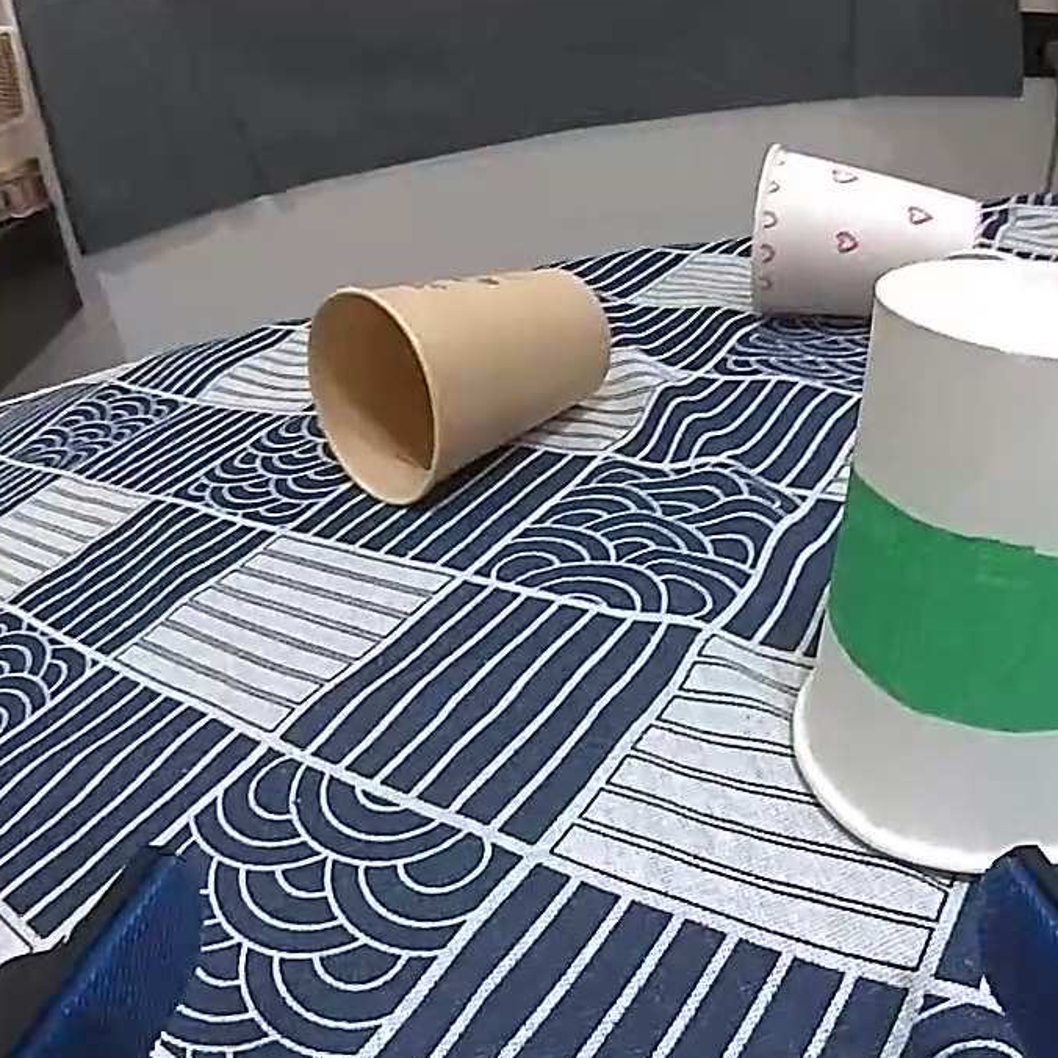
**Question:** What is the maximum extent of the brown cup @ (426, 346)? [centimeters] A rough figure will do.
**Answer:** Maybe 10 centimeters.

**Question:** check: width of the brown cup @ (426, 346) < 10 centimeters? Return a boolean.
**Answer:** true

